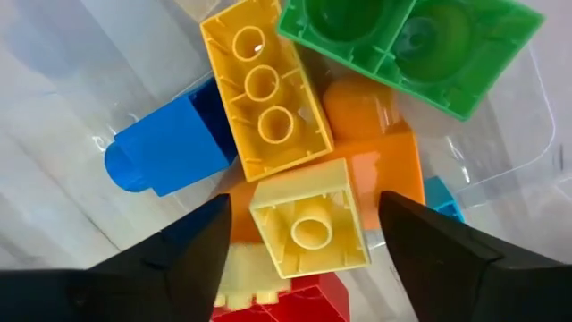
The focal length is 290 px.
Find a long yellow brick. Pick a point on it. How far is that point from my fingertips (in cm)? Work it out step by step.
Where the fingertips would meet: at (313, 209), depth ≈ 10.9 cm
Long yellow brick: at (266, 85), depth ≈ 10.4 cm
Ahead = object depth - fingertip depth = 10.4 - 10.9 = -0.5 cm
Right of the fingertips ≈ -1.7 cm
Down from the fingertips ≈ -4.5 cm
Total distance = √(ahead² + right² + down²) = √((-0.5)² + (-1.7)² + (-4.5)²) = 4.8 cm
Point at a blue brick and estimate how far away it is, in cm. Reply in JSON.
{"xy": [165, 147], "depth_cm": 11.0}
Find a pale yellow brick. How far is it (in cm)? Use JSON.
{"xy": [307, 227], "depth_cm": 9.9}
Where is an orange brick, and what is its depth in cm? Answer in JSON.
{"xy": [380, 147], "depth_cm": 10.4}
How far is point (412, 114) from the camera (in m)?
0.13
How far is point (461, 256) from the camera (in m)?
0.07
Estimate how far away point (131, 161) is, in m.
0.12
